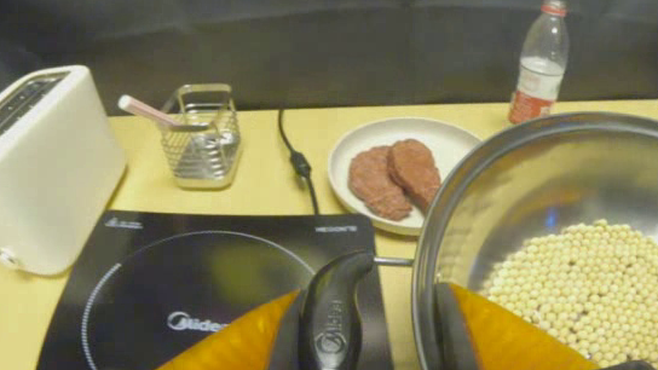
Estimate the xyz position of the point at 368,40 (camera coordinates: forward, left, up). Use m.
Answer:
(0.559, -0.059, 0.254)

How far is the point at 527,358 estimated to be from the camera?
0.088 metres

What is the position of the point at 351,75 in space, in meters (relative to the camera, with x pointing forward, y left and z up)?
(0.603, -0.035, 0.201)

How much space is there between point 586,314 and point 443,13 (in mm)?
521

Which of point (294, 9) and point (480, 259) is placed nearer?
point (480, 259)

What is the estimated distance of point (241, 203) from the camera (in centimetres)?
47.8

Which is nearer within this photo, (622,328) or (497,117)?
(622,328)

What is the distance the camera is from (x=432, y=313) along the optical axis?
0.433 feet

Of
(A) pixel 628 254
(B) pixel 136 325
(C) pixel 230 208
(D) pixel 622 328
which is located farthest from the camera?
(C) pixel 230 208

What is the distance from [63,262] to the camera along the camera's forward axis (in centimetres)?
35.8

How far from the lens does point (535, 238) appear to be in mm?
225

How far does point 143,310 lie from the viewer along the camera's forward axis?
0.289 m

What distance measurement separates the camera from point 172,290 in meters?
0.306

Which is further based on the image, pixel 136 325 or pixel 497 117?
pixel 497 117

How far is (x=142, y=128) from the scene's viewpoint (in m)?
0.611

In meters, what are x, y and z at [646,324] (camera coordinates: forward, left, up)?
(0.161, -0.186, -0.109)

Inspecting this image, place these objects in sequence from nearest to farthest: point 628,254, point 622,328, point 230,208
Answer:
point 622,328 < point 628,254 < point 230,208

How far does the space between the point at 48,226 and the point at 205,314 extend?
0.214 meters

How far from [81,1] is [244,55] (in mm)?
304

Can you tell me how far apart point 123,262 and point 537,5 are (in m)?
0.696

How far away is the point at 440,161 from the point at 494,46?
0.257 metres

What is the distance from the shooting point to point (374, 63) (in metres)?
0.587

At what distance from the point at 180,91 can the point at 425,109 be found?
0.388 metres
